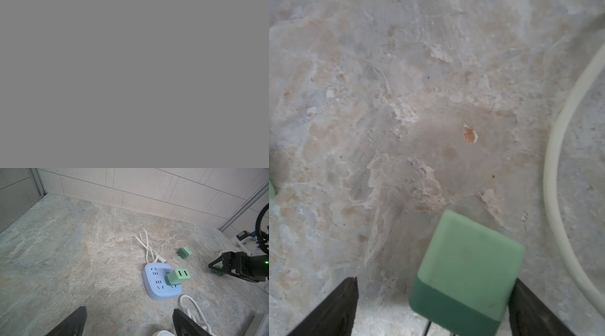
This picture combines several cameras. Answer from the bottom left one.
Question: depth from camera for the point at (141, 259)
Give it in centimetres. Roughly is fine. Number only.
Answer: 33

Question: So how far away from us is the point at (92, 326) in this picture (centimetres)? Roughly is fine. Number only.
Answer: 19

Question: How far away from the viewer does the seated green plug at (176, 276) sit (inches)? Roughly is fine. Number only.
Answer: 9

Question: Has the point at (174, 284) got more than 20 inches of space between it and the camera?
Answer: nope

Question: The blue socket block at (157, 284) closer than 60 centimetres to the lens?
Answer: yep

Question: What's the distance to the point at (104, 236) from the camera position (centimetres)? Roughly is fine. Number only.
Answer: 36

